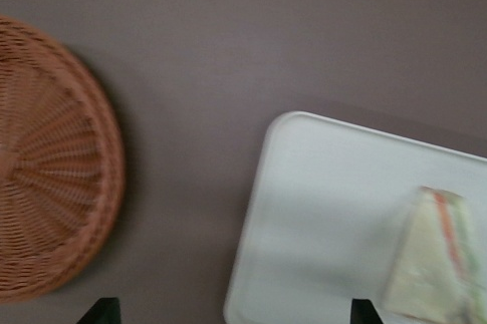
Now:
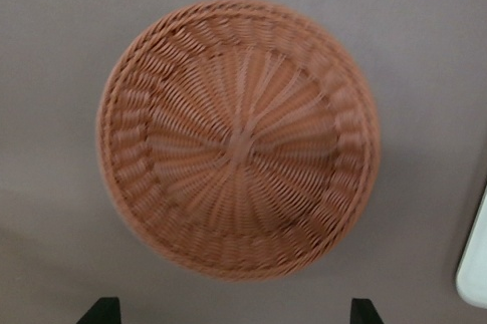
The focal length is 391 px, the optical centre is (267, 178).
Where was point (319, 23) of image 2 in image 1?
[88, 48]
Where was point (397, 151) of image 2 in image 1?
[163, 177]
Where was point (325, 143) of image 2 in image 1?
[89, 164]
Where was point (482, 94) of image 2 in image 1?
[240, 126]
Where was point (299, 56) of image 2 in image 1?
[62, 76]
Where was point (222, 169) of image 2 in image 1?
out of view
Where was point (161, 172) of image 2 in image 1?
out of view
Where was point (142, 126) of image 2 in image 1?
out of view
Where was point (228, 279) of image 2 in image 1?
out of view
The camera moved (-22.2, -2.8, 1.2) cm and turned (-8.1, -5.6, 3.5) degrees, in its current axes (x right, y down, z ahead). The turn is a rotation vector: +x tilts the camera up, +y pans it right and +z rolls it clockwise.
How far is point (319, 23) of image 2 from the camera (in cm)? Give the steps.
Same point in image 1: (88, 48)
Lens distortion: small
With the camera's turn undone = (88, 48) rotated by (8.1, 5.6, -3.5) degrees = (115, 1)
Disparity in x = 115 − 319 = -204 px
Pixels from centre = 115 − 267 = -152 px
Depth = (focal length × move right − pixels from centre × move ahead) ÷ disparity = (391 × (-22.2) − (-152) × 1.2) ÷ (-204) = (-8680.2 − (-182.4)) ÷ (-204) = -8497.8 ÷ (-204) = 41.7 cm
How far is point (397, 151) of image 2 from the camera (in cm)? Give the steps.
Same point in image 1: (163, 177)
Lens distortion: small
With the camera's turn undone = (163, 177) rotated by (8.1, 5.6, -3.5) degrees = (201, 127)
Disparity in x = 201 − 397 = -196 px
Pixels from centre = 201 − 267 = -66 px
Depth = (focal length × move right − pixels from centre × move ahead) ÷ disparity = (391 × (-22.2) − (-66) × 1.2) ÷ (-196) = (-8680.2 − (-79.2)) ÷ (-196) = -8601 ÷ (-196) = 43.9 cm
